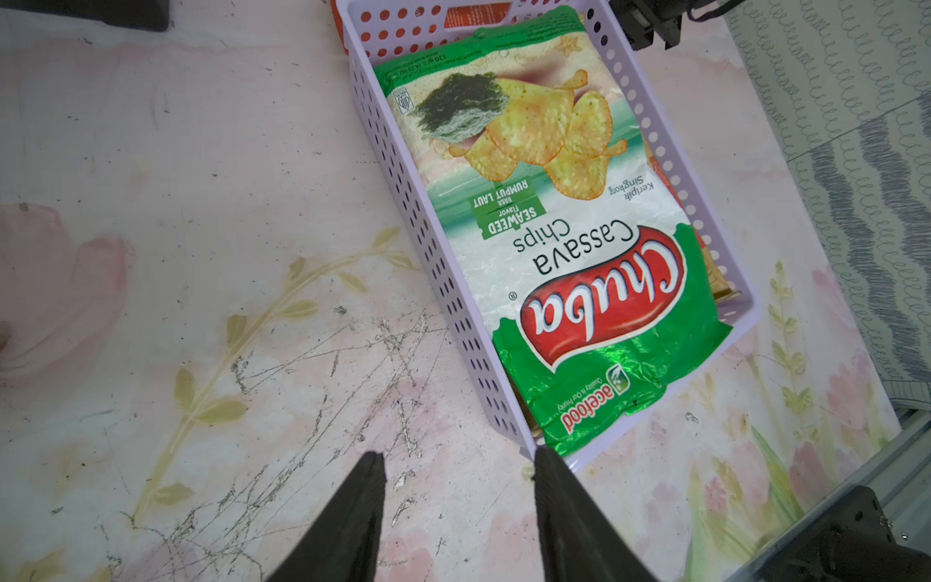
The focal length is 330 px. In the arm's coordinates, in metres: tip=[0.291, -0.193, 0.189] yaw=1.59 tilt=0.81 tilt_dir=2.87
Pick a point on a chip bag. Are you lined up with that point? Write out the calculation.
Chip bag: at (573, 241)
Spot straight below the gripper: (397, 420)
Error right in the image ≈ 0.111 m
Error up in the image ≈ 0.116 m
Image right, in the arm's axes = (cos(yaw), sin(yaw)) = (cos(1.59), sin(1.59)) = (-0.019, 1.000)
Image up, in the arm's axes = (-sin(yaw), cos(yaw)) = (-1.000, -0.019)
Move = error right × image right + error up × image up = 0.111 × (-0.019, 1.000) + 0.116 × (-1.000, -0.019) = (-0.118, 0.109) m
New position = tip + move = (0.291, -0.193) + (-0.118, 0.109) = (0.173, -0.084) m
Length of the move = √((-0.118)² + 0.109²) = 0.161 m
Lined up (within 0.02 m)? 0.161 ≥ 0.02, so no
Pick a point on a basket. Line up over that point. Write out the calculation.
Basket: at (393, 29)
Spot straight below the gripper: (397, 420)
Error right in the image ≈ -0.026 m
Error up in the image ≈ 0.284 m
Image right, in the arm's axes = (cos(yaw), sin(yaw)) = (cos(1.59), sin(1.59)) = (-0.019, 1.000)
Image up, in the arm's axes = (-sin(yaw), cos(yaw)) = (-1.000, -0.019)
Move = error right × image right + error up × image up = -0.026 × (-0.019, 1.000) + 0.284 × (-1.000, -0.019) = (-0.284, -0.031) m
New position = tip + move = (0.291, -0.193) + (-0.284, -0.031) = (0.007, -0.224) m
Length of the move = √((-0.284)² + (-0.031)²) = 0.286 m
Lined up before moving (within 0.02 m)? 0.286 ≥ 0.02, so no
